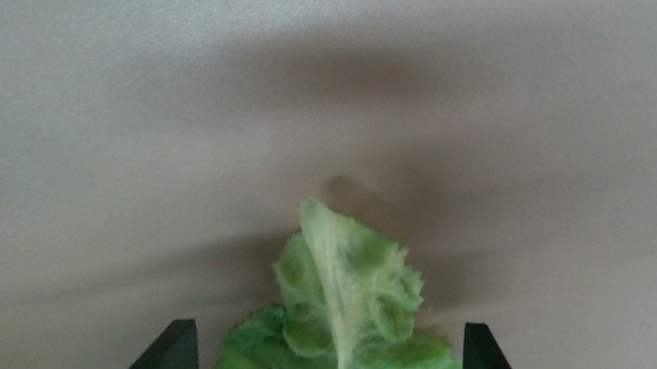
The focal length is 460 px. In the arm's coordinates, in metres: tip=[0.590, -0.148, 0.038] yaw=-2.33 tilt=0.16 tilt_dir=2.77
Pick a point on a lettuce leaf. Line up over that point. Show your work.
Lettuce leaf: pixel (331, 368)
Where the gripper would land: (334, 311)
Gap right in the image ≈ -0.002 m
Gap up in the image ≈ -0.037 m
Image right, in the arm's axes = (cos(yaw), sin(yaw)) = (cos(-2.33), sin(-2.33)) = (-0.688, -0.725)
Image up, in the arm's axes = (-sin(yaw), cos(yaw)) = (0.725, -0.688)
Move = gap right × image right + gap up × image up = -0.002 × (-0.688, -0.725) + (-0.037) × (0.725, -0.688) = (-0.025, 0.027) m
Goal = tip + move = (0.590, -0.148) + (-0.025, 0.027) = (0.565, -0.121) m
Distance to move = √((-0.025)² + 0.027²) = 0.037 m
Already lined up (within 0.02 m)? 0.037 ≥ 0.02, so no
